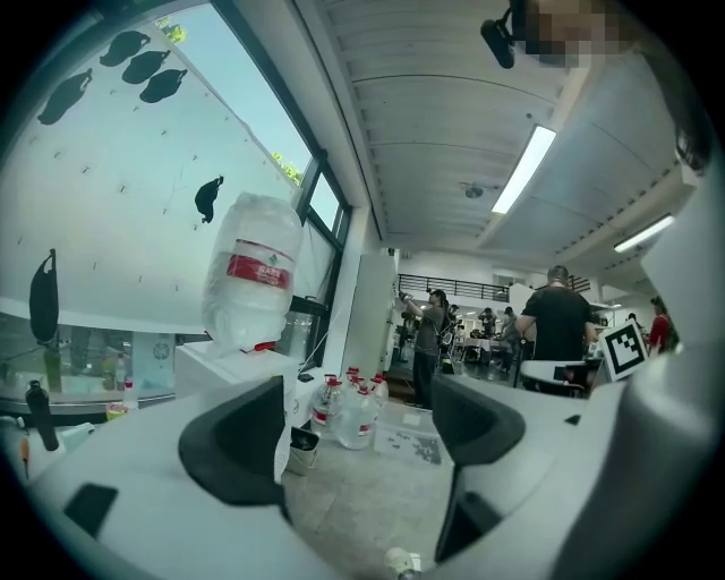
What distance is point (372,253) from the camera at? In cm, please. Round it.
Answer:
Looks like 275 centimetres.
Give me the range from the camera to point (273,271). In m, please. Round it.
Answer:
Estimated at 0.45 metres.
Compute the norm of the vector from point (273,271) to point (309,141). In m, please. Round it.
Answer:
1.65 metres or so.
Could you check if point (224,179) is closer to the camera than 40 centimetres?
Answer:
no
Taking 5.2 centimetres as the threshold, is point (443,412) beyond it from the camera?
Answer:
yes
